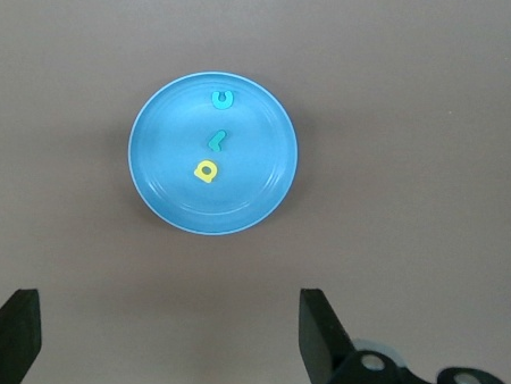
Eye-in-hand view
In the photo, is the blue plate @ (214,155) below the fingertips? No
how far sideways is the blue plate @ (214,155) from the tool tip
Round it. 3 cm right
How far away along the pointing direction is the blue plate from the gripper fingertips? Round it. Approx. 37 cm
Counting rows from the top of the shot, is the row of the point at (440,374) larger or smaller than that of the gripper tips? Larger
